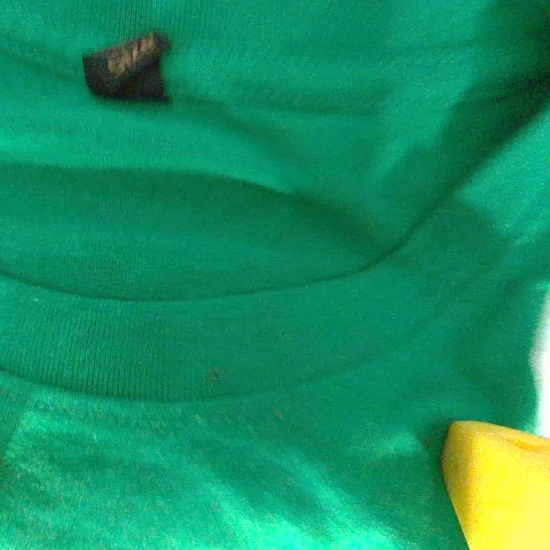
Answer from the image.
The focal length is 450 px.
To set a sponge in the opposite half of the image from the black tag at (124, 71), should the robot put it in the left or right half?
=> Right
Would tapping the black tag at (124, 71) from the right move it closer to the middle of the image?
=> No
